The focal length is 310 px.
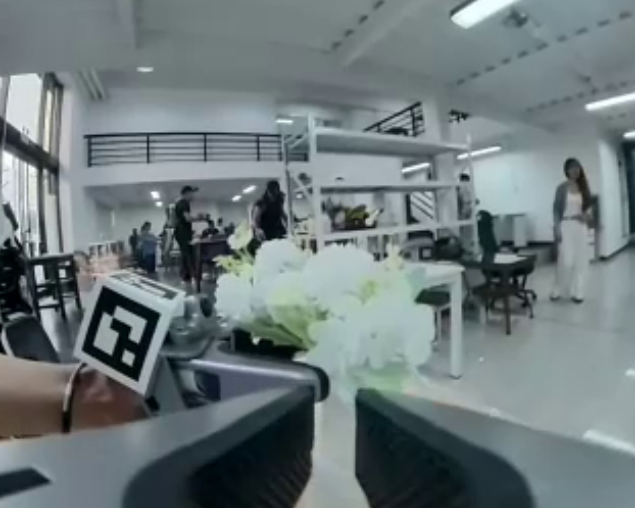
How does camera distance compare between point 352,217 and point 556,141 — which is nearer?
point 352,217

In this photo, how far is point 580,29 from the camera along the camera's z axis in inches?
81.74

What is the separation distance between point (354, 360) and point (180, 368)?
0.139m

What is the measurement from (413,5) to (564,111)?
13.326ft

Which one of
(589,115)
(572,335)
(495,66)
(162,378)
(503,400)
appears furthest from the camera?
(589,115)

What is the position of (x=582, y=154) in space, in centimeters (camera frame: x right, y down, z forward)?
(460.4, -170.4, 411.3)

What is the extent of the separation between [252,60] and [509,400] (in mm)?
3481

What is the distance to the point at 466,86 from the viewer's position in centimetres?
373.9

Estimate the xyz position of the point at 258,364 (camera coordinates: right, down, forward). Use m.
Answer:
(-0.044, 0.081, 0.219)

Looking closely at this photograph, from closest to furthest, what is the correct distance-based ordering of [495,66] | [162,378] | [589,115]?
[162,378], [495,66], [589,115]

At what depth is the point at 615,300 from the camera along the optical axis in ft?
8.778

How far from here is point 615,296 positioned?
2.779 m

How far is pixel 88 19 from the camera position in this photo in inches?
72.65

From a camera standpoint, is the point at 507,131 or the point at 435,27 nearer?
the point at 435,27

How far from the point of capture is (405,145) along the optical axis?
2.937m

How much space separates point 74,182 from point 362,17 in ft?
18.240

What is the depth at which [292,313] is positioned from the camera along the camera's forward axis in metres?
0.170

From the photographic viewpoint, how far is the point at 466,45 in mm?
2740

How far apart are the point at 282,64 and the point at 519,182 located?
4.764 metres

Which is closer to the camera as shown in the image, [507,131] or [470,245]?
[470,245]

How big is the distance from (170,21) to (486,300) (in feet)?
13.863

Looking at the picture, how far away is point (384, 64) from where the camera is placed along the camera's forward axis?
3.220 metres

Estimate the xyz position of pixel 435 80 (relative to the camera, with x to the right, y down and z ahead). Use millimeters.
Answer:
(1567, -2323, 3580)
